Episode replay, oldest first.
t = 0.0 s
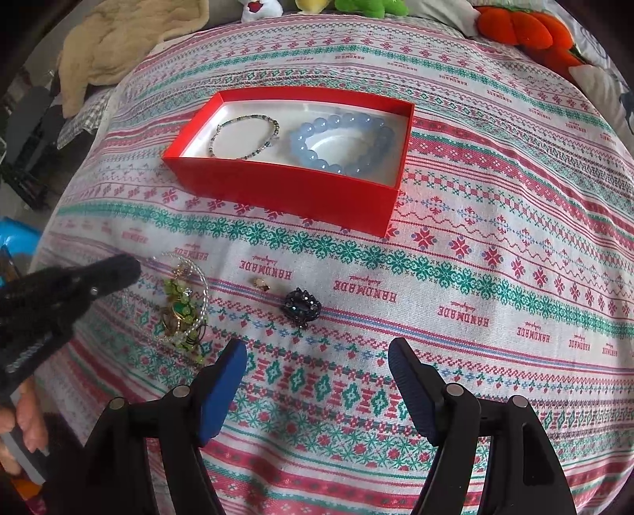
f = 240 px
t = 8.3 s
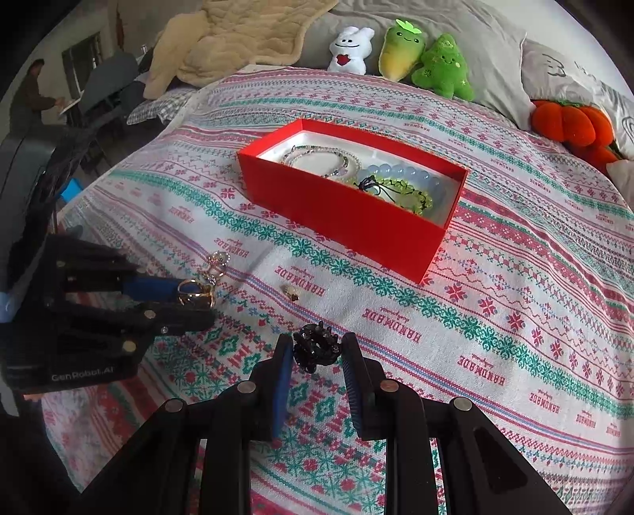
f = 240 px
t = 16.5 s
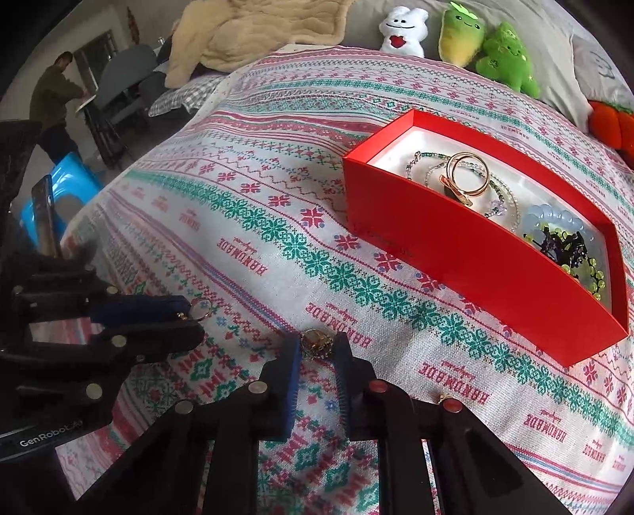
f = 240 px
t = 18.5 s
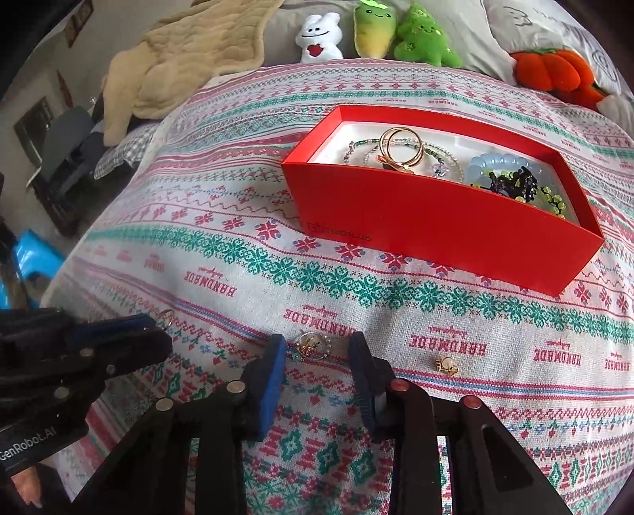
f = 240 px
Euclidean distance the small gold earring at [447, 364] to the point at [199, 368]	0.127 meters
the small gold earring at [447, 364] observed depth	0.100 meters
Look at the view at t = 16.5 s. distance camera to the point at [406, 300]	0.126 meters
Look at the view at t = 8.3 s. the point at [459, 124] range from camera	0.293 meters
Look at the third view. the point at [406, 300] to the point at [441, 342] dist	0.030 meters
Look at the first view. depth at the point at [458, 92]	0.205 meters
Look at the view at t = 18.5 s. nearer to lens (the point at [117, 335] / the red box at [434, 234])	the point at [117, 335]
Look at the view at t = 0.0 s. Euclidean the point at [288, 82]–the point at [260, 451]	0.352 meters
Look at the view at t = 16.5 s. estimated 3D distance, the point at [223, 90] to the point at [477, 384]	0.762 meters
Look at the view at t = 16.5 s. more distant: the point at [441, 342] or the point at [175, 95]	the point at [175, 95]
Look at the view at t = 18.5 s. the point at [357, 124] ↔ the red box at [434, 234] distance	0.109 meters
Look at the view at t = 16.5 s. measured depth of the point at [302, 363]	0.118 meters
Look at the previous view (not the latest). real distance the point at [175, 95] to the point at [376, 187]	1.083 meters
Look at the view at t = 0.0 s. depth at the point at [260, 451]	0.130 meters
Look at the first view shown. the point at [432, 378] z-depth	0.077 meters
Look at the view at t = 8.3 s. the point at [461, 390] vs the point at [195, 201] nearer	the point at [461, 390]
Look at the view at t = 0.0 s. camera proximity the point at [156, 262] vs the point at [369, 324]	the point at [369, 324]
